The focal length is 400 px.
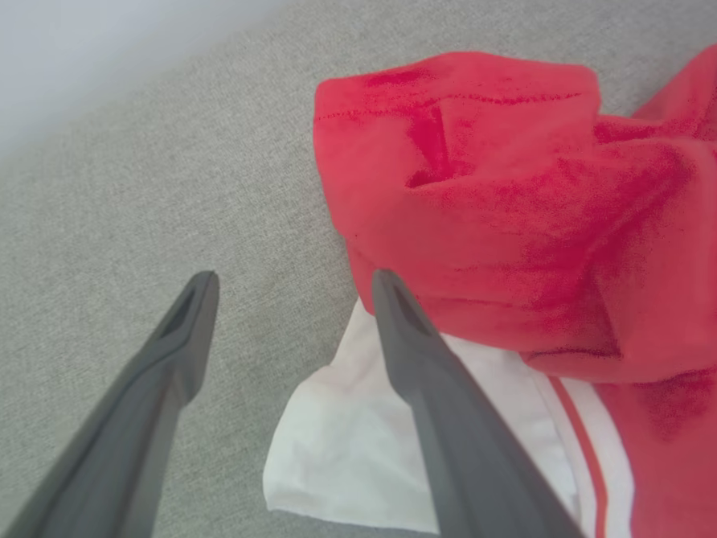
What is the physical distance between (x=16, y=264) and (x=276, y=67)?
8.22 inches

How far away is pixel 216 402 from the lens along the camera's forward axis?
0.585ft

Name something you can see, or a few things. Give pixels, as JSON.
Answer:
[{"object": "bunched red jersey", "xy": [522, 219]}]

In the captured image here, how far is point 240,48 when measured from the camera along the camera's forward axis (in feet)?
0.857

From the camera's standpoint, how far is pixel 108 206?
0.223m

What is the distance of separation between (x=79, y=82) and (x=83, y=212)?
0.272 metres

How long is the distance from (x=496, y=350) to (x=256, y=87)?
207 mm

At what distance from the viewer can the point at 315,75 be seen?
236mm

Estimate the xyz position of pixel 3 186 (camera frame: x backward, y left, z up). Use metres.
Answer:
(-0.251, 0.260, 0.061)

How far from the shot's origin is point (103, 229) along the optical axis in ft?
0.713

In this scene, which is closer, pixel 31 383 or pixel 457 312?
pixel 457 312

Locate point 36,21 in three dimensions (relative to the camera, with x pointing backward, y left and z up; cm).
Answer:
(-31.7, 30.3, 23.5)

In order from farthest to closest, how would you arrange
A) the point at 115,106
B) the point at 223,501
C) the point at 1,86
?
the point at 1,86 → the point at 115,106 → the point at 223,501

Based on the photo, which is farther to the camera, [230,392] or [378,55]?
[378,55]

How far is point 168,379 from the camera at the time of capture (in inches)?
2.79

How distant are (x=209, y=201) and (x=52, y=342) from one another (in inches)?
4.60

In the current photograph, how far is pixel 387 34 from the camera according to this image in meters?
0.240

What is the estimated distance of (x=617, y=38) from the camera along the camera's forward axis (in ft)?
0.715
